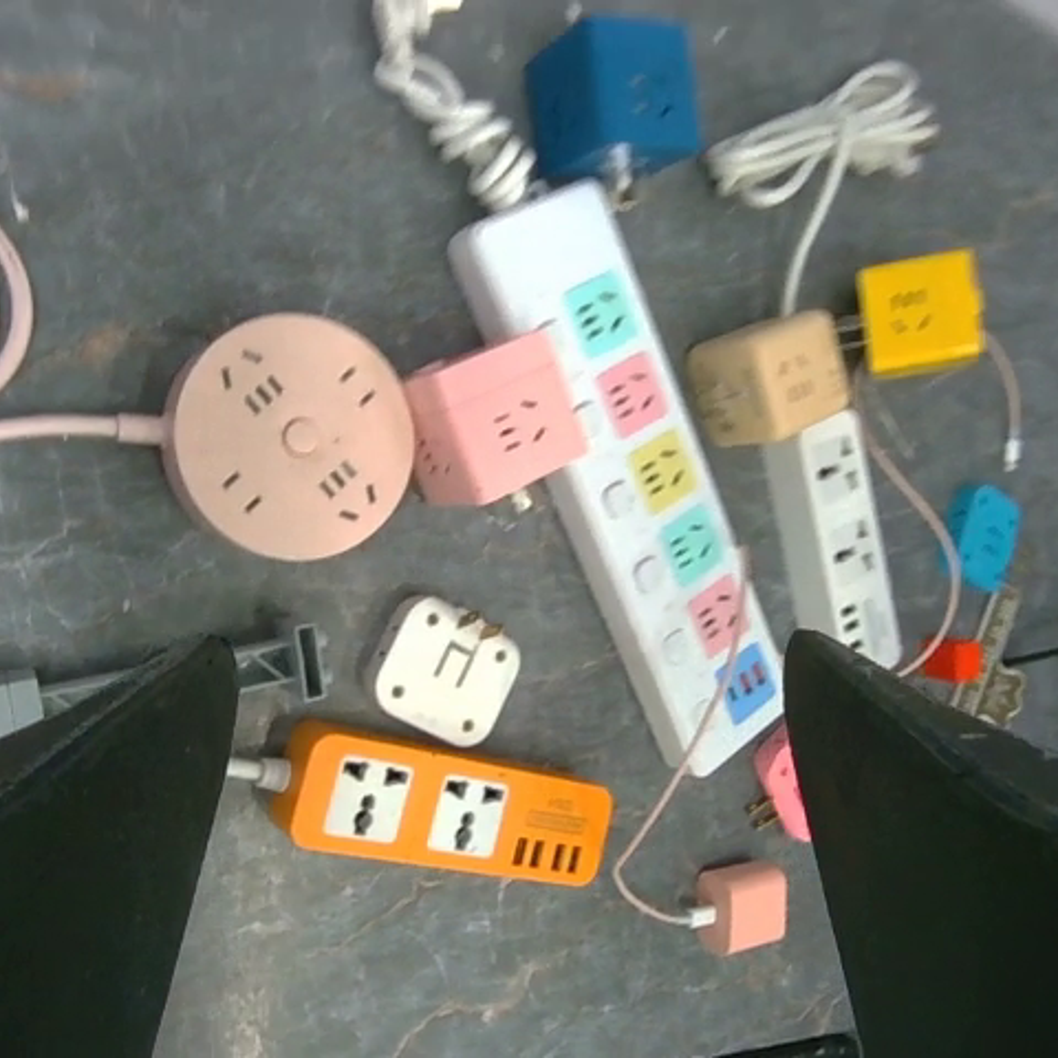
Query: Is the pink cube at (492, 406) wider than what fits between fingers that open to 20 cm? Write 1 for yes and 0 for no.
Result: 0
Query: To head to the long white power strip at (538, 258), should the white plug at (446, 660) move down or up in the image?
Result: up
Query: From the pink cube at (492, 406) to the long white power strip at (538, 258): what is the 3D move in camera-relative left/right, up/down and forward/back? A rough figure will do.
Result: right: 2 cm, then up: 7 cm, then forward: 4 cm
